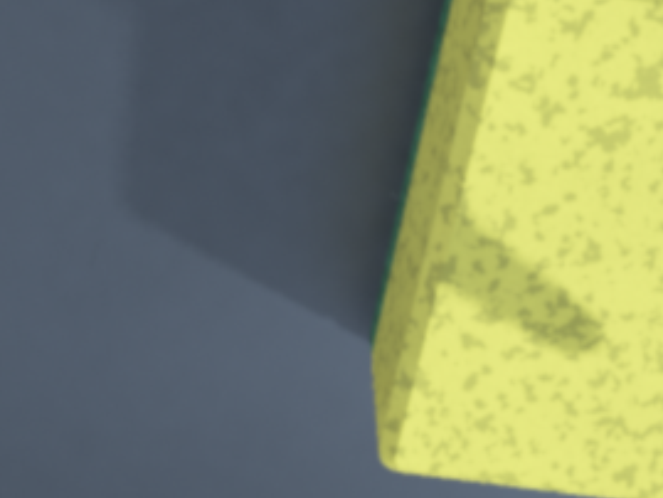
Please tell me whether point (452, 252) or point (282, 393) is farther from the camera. point (282, 393)
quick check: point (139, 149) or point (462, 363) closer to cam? point (462, 363)
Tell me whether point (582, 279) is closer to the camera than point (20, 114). yes
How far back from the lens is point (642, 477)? around 12.5 cm
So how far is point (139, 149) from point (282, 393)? around 4.6 cm
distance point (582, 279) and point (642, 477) around 3.1 cm
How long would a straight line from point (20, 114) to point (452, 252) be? around 6.6 cm
